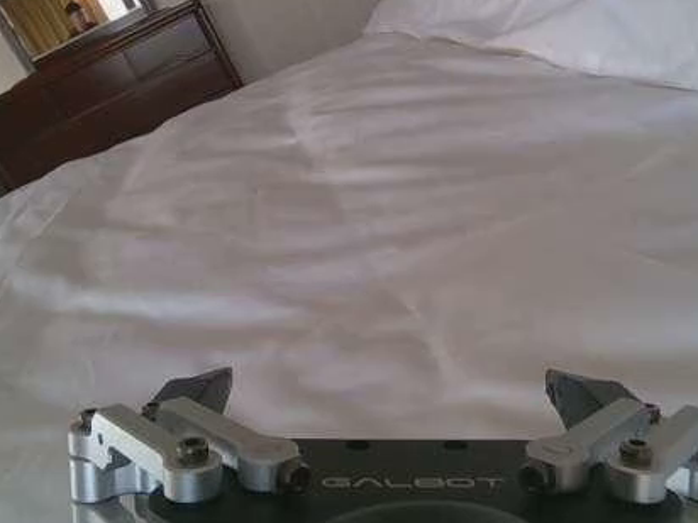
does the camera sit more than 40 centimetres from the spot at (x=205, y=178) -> yes
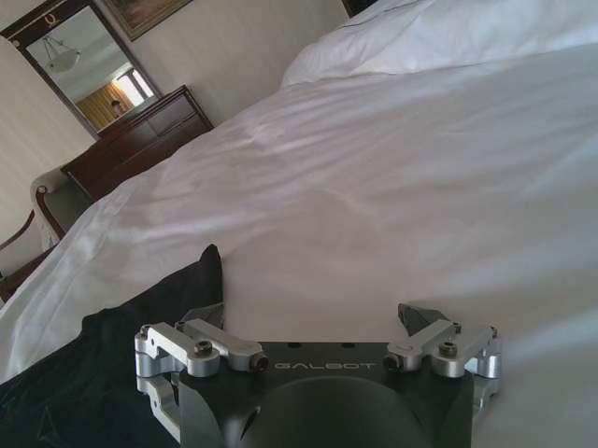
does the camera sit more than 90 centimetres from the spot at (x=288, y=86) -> yes
